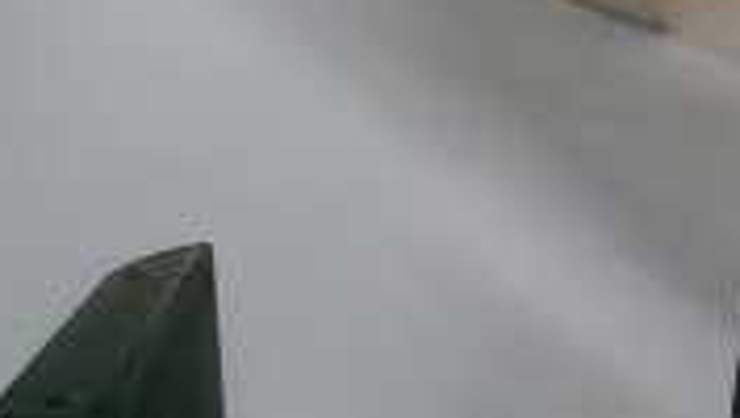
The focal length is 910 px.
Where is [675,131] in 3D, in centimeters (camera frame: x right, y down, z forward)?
(6.5, -1.6, 18.9)

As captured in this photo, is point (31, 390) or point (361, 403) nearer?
point (31, 390)

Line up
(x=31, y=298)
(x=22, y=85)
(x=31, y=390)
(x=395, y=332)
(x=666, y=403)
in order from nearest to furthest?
(x=31, y=390)
(x=666, y=403)
(x=395, y=332)
(x=31, y=298)
(x=22, y=85)

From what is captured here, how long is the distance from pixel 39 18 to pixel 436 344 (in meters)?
0.16

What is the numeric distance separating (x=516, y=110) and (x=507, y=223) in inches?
1.18

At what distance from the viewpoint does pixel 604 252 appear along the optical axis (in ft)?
0.58

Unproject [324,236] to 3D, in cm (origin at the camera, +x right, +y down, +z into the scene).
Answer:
(-0.9, 0.6, 19.5)

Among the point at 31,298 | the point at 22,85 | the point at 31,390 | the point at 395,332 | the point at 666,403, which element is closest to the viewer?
the point at 31,390

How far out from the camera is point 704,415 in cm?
15.3

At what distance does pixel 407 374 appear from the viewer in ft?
0.56

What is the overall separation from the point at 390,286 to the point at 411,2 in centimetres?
8.3

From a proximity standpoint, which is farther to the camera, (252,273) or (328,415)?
(252,273)

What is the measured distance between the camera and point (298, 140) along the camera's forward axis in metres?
0.21

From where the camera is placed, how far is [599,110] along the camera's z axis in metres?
0.20

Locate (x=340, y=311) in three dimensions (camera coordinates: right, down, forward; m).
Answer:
(-0.006, 0.021, 0.183)

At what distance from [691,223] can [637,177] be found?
1.6cm

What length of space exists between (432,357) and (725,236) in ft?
0.20

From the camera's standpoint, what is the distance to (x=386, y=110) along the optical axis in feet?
0.70

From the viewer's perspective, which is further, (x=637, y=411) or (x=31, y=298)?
(x=31, y=298)

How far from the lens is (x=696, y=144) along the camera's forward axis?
186 millimetres

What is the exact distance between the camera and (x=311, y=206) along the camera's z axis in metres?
0.20

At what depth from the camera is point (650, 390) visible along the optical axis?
158mm

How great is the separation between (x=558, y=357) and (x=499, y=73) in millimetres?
74
